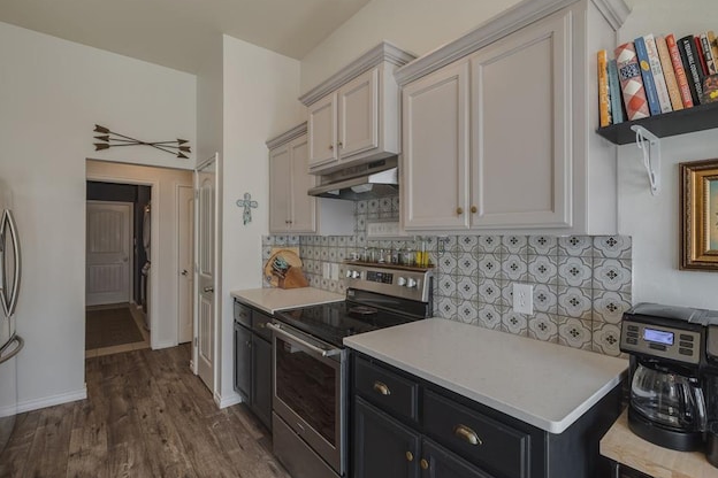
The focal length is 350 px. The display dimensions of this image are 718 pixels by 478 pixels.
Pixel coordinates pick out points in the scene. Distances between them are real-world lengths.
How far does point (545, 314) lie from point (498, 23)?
118cm

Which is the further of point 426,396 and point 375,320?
point 375,320

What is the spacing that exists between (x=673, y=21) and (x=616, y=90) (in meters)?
0.34

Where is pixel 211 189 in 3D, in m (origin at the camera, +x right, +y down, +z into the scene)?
(-1.28, -0.43, 3.04)

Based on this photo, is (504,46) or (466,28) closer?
(504,46)

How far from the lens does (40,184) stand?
2.76 meters

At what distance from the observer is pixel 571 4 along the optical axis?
1143 millimetres

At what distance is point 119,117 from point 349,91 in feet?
7.78

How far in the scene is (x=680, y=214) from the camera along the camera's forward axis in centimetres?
117

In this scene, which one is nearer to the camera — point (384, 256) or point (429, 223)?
point (429, 223)

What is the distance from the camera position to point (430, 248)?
2.01 meters

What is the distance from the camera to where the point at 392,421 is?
134 centimetres

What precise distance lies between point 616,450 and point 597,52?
1214mm

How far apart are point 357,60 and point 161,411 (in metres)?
2.86

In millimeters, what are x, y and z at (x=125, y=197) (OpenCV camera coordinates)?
(-4625, -834, 6955)

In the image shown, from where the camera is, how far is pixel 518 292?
1.59 m

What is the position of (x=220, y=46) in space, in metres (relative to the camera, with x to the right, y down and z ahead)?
(-1.13, -1.57, 2.85)

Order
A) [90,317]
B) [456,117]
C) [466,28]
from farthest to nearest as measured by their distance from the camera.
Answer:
[90,317]
[466,28]
[456,117]

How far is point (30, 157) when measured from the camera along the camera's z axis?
8.94 ft

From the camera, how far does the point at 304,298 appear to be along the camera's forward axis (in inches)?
101

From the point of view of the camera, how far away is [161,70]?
330 cm

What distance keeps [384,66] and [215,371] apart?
102 inches

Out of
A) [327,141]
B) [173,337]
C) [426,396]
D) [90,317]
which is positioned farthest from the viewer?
[90,317]
